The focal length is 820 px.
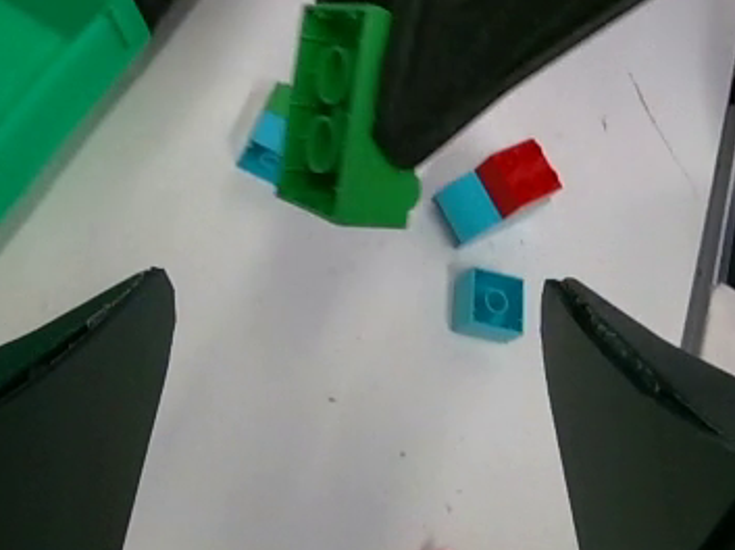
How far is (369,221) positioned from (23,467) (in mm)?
97

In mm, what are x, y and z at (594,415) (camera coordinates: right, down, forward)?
(32, 20, 116)

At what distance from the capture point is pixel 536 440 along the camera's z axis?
0.435 metres

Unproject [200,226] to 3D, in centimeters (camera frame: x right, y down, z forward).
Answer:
(-8.1, -2.4, 40.1)

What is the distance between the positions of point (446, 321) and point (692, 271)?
0.188 metres

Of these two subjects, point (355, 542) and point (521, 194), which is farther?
point (521, 194)

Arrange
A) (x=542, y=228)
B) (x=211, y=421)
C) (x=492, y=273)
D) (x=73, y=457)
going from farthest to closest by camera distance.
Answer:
1. (x=542, y=228)
2. (x=492, y=273)
3. (x=211, y=421)
4. (x=73, y=457)

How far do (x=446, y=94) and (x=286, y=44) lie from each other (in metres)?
0.305

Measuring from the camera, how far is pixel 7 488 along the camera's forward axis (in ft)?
0.298

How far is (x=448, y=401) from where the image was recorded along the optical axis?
0.422 m

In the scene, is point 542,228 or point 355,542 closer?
point 355,542

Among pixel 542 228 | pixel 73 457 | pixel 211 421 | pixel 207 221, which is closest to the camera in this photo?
pixel 73 457

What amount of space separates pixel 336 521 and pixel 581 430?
276 mm

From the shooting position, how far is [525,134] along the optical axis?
19.77 inches

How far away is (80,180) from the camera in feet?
1.263

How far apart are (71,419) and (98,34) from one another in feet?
0.977

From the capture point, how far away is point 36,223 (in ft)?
1.217

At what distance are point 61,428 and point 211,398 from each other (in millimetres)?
277

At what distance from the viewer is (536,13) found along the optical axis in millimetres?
174

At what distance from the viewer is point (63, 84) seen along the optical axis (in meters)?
0.352

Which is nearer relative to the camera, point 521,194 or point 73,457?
point 73,457

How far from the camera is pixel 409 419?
1.346 ft

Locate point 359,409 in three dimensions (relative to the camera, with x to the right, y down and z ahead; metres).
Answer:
(-0.004, 0.064, 0.402)
